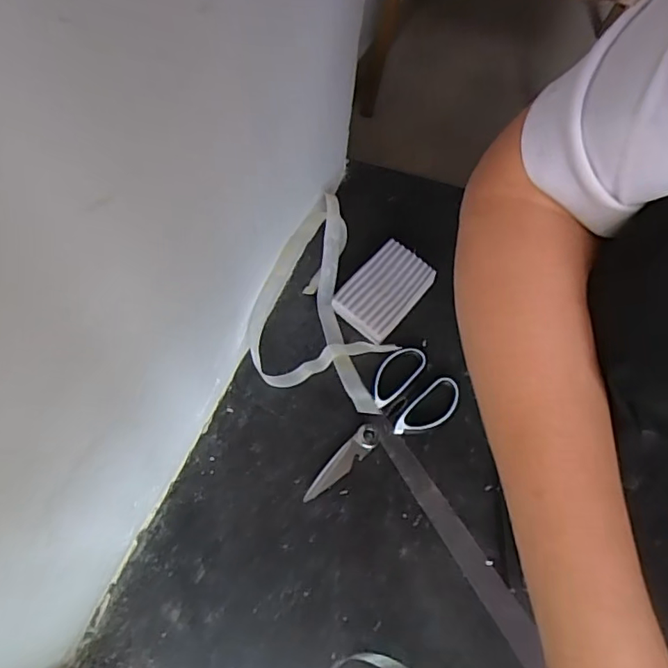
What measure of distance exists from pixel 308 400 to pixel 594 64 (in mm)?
418

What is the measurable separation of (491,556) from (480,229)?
0.384 meters

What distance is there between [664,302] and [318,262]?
434 mm

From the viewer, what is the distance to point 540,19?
1.336 metres

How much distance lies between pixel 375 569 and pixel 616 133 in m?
0.435

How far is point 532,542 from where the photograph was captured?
9.45 inches

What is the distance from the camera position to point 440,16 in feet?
4.132

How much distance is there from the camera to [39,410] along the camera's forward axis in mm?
268

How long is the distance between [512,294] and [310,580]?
373mm

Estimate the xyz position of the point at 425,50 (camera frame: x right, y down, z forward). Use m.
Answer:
(0.215, -0.670, 1.250)

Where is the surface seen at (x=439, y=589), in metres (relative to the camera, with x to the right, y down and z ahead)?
(0.099, 0.240, 0.511)

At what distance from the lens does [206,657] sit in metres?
0.480

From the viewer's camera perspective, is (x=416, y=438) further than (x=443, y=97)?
No

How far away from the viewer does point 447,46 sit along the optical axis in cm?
128.5

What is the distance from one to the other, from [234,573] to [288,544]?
0.056 meters

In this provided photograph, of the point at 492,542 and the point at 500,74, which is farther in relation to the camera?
the point at 500,74

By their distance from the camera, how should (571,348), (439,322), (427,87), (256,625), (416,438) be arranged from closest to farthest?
(571,348) < (256,625) < (416,438) < (439,322) < (427,87)

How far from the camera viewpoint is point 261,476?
54.4cm

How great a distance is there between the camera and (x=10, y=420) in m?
0.255

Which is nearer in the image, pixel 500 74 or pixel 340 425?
pixel 340 425

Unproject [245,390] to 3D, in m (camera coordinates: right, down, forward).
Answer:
(-0.096, 0.060, 0.573)

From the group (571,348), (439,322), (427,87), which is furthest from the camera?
(427,87)

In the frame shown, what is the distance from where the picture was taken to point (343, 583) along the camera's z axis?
507 mm
